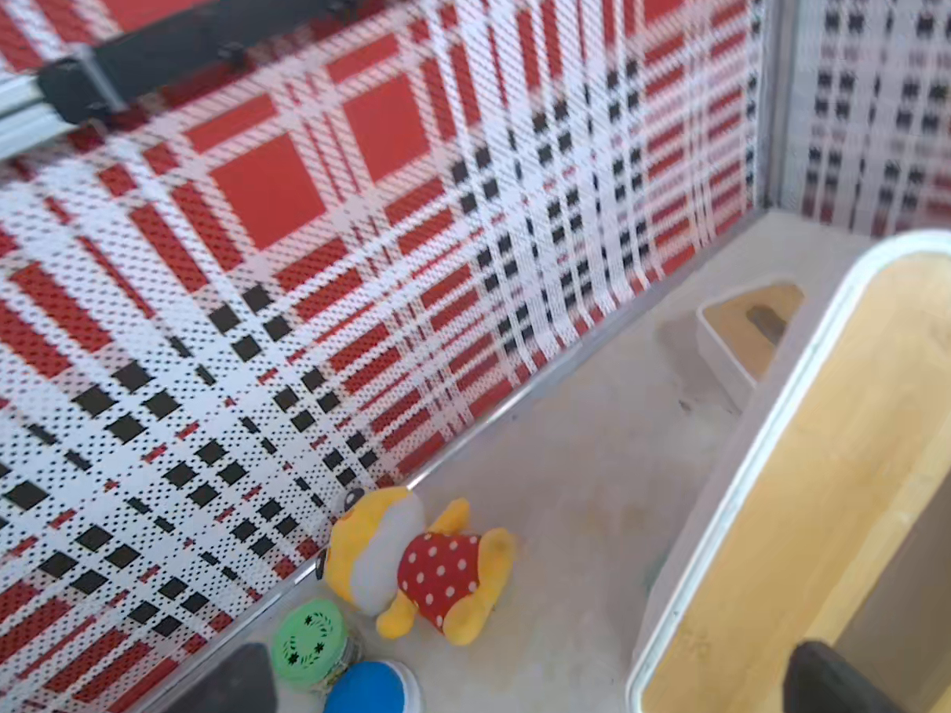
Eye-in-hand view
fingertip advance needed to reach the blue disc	0.219 m
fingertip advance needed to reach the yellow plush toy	0.306 m
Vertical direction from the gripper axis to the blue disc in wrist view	down
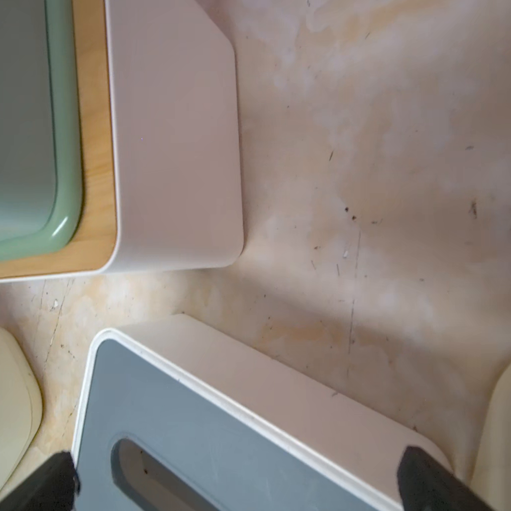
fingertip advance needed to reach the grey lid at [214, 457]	0.039 m
